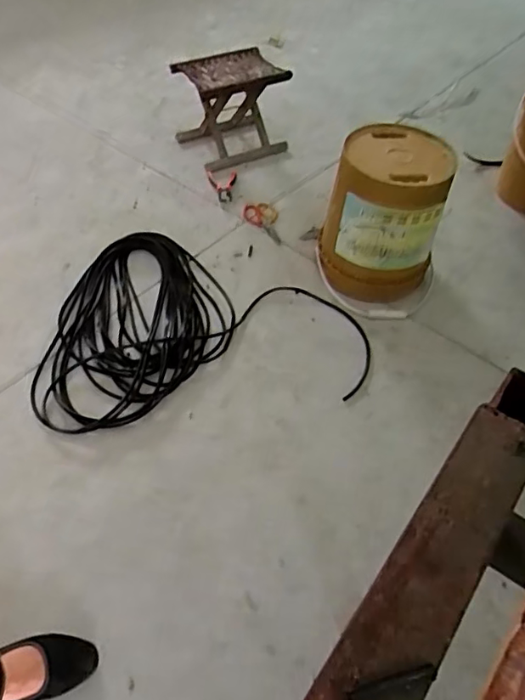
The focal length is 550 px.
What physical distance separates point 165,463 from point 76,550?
0.780 ft

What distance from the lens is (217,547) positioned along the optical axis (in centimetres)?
105.0

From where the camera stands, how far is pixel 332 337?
53.35 inches

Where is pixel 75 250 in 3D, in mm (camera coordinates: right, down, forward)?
(-508, -271, 1498)

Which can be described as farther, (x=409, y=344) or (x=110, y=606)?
(x=409, y=344)

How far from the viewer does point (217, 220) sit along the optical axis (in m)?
1.604

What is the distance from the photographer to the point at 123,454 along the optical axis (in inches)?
46.73

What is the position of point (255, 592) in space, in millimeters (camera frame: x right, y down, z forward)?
(-13, 445, 1013)

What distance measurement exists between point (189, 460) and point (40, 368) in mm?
411

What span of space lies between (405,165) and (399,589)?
1135mm

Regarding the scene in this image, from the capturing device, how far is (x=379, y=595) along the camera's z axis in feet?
1.027

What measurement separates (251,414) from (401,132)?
2.446 ft

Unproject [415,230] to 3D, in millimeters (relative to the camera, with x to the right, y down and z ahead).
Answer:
(350, -272, 1261)

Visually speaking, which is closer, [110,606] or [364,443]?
[110,606]

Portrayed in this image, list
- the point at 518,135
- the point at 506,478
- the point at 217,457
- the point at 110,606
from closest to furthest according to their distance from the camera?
the point at 506,478 → the point at 110,606 → the point at 217,457 → the point at 518,135

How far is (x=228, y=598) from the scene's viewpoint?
1.009 metres

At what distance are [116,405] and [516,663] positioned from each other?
1.060 m

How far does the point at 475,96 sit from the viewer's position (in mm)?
2109

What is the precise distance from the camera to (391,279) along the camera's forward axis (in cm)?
139.4

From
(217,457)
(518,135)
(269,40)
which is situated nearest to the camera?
(217,457)

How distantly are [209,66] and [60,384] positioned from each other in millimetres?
1025

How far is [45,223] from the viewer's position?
1548mm

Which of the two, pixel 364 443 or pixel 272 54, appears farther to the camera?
pixel 272 54
